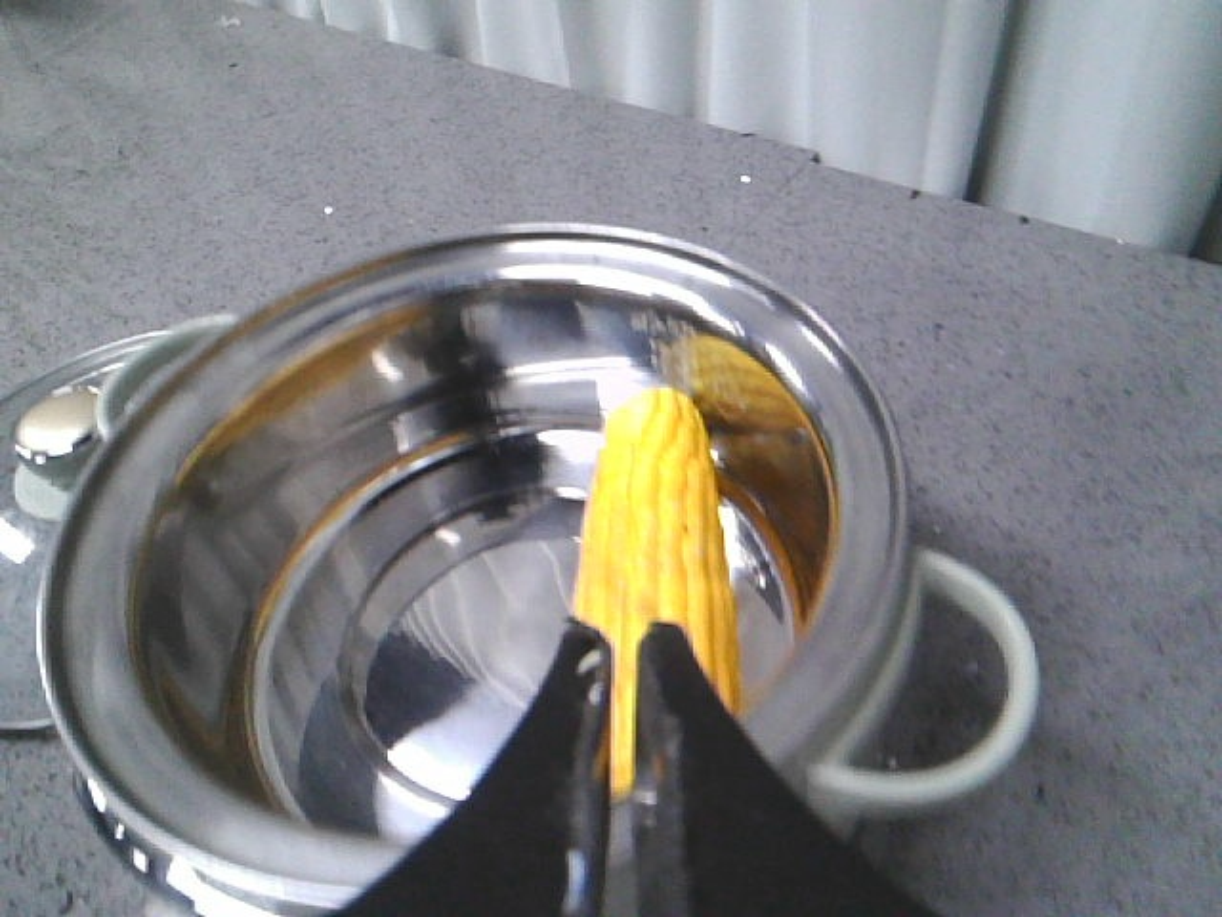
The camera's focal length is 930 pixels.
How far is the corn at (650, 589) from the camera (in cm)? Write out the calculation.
Actual span: about 4.4 cm
Edge pixels: (575, 601), (728, 577)
Span in pixels = sqrt((728 - 575)^2 + (601 - 577)^2) = 155 px
Depth = focal length * actual span / span in pixels = 930 * 4.4 / 155 = 26.4 cm
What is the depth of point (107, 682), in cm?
23.2
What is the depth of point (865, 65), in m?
0.54
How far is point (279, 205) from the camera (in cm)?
60.5
